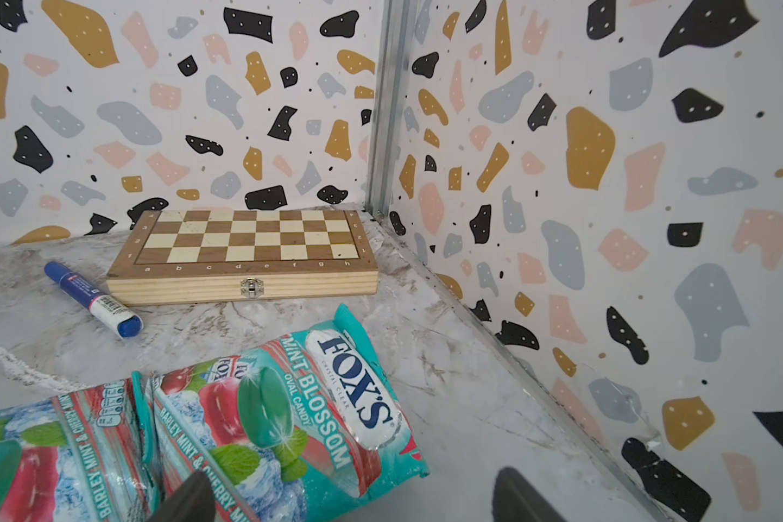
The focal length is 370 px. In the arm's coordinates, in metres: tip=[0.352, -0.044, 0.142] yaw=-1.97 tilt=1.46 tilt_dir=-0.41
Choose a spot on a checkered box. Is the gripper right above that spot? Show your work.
Checkered box: pixel (244, 249)
Going straight down, the gripper lands: below the picture
Gap right in the picture ≈ -0.107 m
Gap up in the picture ≈ 0.266 m
Picture right, in the arm's axes = (cos(yaw), sin(yaw)) = (cos(-1.97), sin(-1.97)) = (-0.389, -0.921)
Picture up, in the arm's axes = (-sin(yaw), cos(yaw)) = (0.921, -0.389)
Move = gap right · picture right + gap up · picture up = -0.107 · (-0.389, -0.921) + 0.266 · (0.921, -0.389) = (0.287, -0.005) m
Goal = tip + move = (0.352, -0.044) + (0.287, -0.005) = (0.639, -0.049) m
Length of the move = √(0.287² + (-0.005)²) = 0.287 m
Lined up (within 0.02 m)? 0.287 ≥ 0.02, so no
